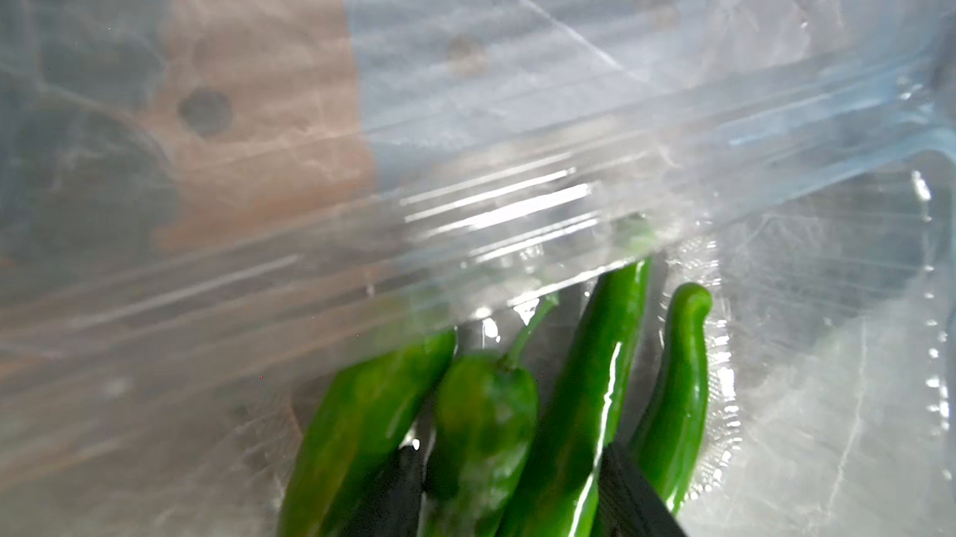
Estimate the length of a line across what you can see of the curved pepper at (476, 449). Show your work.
Physical size ≈ 2.2 cm
Edge pixels: (434, 443), (526, 458)
Size in pixels = sqrt((526 - 434)^2 + (458 - 443)^2) = 93 px
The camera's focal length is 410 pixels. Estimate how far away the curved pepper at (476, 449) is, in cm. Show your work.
Distance = focal length * physical size / size in pixels = 410 * 2.2 / 93 = 9.7 cm
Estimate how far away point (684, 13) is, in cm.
12.0
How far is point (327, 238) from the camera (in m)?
0.10
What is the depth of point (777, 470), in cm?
15.6
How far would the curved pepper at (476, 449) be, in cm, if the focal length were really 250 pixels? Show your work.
Distance = focal length * physical size / size in pixels = 250 * 2.2 / 93 = 5.9 cm
